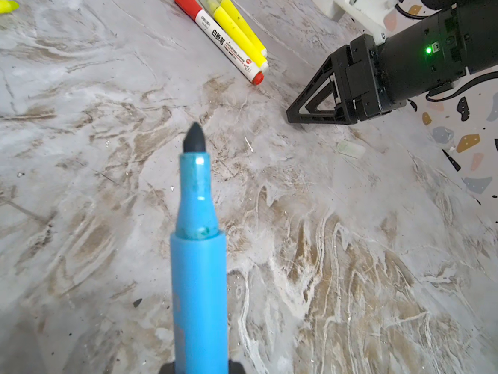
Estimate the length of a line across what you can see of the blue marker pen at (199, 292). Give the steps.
True size ≈ 1.3 cm
Endpoints: (173, 293), (226, 291)
Apparent size = √((226 − 173)² + (293 − 291)²) = 53 px
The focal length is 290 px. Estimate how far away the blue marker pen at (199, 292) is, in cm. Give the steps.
Distance = focal length × true size ÷ apparent size = 290 × 1.3 ÷ 53 = 7.1 cm
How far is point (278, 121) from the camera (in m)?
0.345
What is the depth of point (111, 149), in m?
0.223
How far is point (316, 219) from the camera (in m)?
0.296
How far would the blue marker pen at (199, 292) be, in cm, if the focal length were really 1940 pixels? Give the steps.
Distance = focal length × true size ÷ apparent size = 1940 × 1.3 ÷ 53 = 47.6 cm
